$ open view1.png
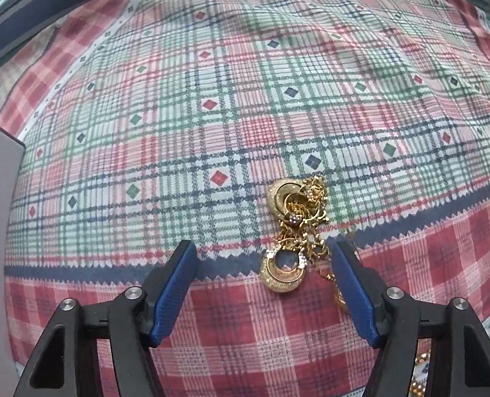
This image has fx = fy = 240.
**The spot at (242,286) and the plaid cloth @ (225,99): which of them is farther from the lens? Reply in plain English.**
It's the plaid cloth @ (225,99).

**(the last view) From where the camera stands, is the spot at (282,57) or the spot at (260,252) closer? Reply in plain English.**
The spot at (260,252) sits closer.

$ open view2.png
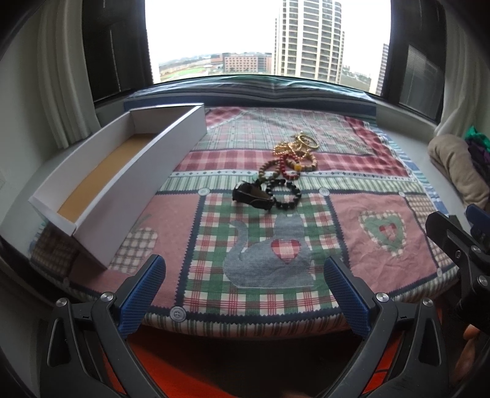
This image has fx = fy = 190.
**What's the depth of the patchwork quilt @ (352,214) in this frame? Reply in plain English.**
That's 12.4 in.

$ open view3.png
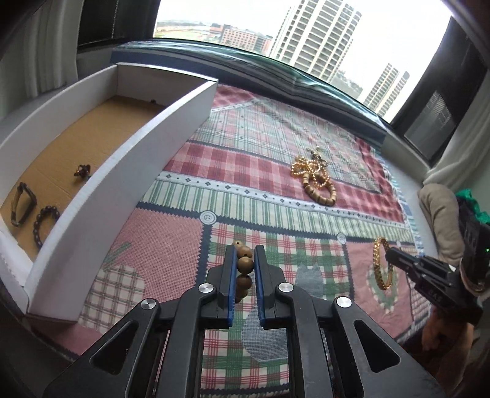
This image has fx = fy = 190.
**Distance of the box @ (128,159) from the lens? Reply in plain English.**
That's 6.8 in.

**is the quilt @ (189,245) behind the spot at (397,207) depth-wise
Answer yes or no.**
No.

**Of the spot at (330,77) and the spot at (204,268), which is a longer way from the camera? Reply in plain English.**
The spot at (330,77) is deeper.

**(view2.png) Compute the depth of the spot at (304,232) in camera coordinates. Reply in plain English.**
Depth: 11.6 in.

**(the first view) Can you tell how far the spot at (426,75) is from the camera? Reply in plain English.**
About 5.5 in from the camera.

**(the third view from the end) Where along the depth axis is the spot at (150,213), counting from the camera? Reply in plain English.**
Estimated at 5.1 in.

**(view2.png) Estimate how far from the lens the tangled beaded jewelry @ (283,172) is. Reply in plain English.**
Maybe 15.6 in.

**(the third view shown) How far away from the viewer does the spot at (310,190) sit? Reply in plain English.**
Its depth is about 13.6 in.

